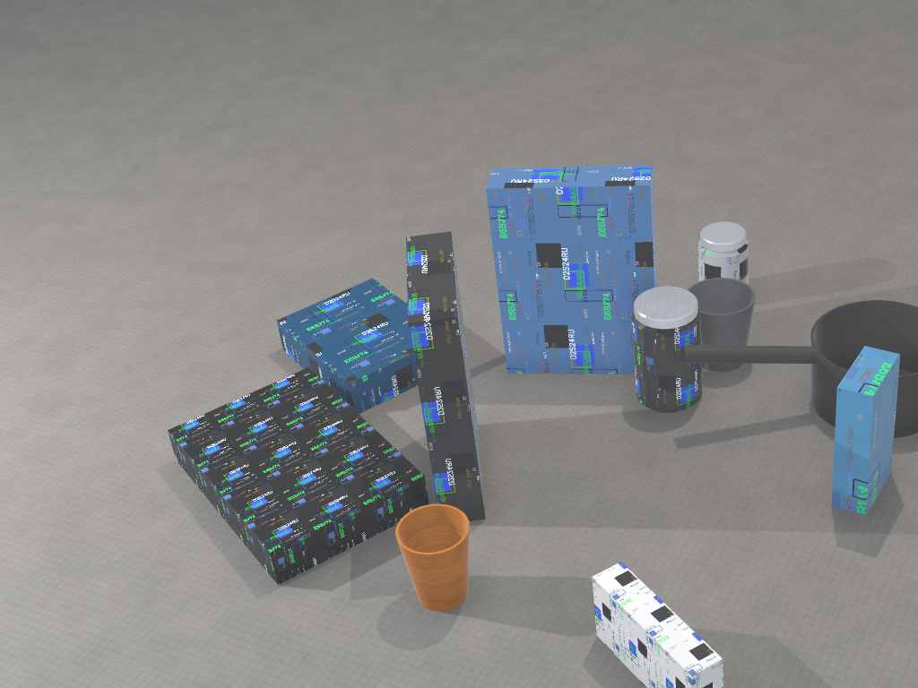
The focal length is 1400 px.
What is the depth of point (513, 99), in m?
2.67
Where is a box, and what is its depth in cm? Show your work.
Location: (444, 373)
Opposite edges: (417, 381), (470, 374)
Apparent size = sqrt((470 - 417)**2 + (381 - 374)**2) = 53 px
Physical size ~ 5.9 cm
Depth = focal length * physical size / apparent size = 1400 * 5.9 / 53 = 155.8 cm
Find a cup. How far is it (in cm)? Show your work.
Location: (439, 569)
Opposite edges: (432, 504), (432, 609)
Apparent size = 609 - 504 = 105 px
Physical size ~ 11.6 cm
Depth = focal length * physical size / apparent size = 1400 * 11.6 / 105 = 154.7 cm
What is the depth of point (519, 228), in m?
1.80
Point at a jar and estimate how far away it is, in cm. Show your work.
Location: (661, 347)
Opposite edges: (665, 286), (669, 412)
Apparent size = sqrt((669 - 665)**2 + (412 - 286)**2) = 126 px
Physical size ~ 16.2 cm
Depth = focal length * physical size / apparent size = 1400 * 16.2 / 126 = 180.0 cm
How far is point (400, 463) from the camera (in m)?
1.71
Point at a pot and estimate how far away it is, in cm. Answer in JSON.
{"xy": [841, 348], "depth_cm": 184.3}
